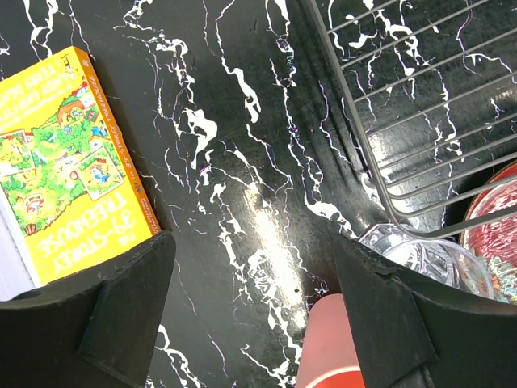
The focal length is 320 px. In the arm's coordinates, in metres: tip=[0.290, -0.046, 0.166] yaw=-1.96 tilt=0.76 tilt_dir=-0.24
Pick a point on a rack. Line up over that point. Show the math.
Rack: pixel (421, 163)
Going straight down, the gripper lands at: (280, 198)
Gap right in the image: about 0.127 m
Gap up in the image: about 0.035 m
Image right, in the arm's axes = (cos(yaw), sin(yaw)) = (cos(-1.96), sin(-1.96)) = (-0.379, -0.925)
Image up, in the arm's axes = (-sin(yaw), cos(yaw)) = (0.925, -0.379)
Move = gap right * image right + gap up * image up = 0.127 * (-0.379, -0.925) + 0.035 * (0.925, -0.379) = (-0.016, -0.131) m
Target = tip + move = (0.290, -0.046) + (-0.016, -0.131) = (0.274, -0.177) m
Distance to move = sqrt((-0.016)^2 + (-0.131)^2) = 0.132 m
Lined up already (within 0.02 m)? 0.132 >= 0.02, so no
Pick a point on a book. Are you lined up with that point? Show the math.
Book: pixel (76, 209)
Going straight down, the gripper lands at: (280, 198)
Gap right in the image: about -0.199 m
Gap up in the image: about -0.013 m
Image right, in the arm's axes = (cos(yaw), sin(yaw)) = (cos(-1.96), sin(-1.96)) = (-0.379, -0.925)
Image up, in the arm's axes = (-sin(yaw), cos(yaw)) = (0.925, -0.379)
Move = gap right * image right + gap up * image up = -0.199 * (-0.379, -0.925) + (-0.013) * (0.925, -0.379) = (0.063, 0.189) m
Target = tip + move = (0.290, -0.046) + (0.063, 0.189) = (0.353, 0.143) m
Distance to move = sqrt(0.063^2 + 0.189^2) = 0.199 m
Lined up (within 0.02 m)? 0.199 >= 0.02, so no
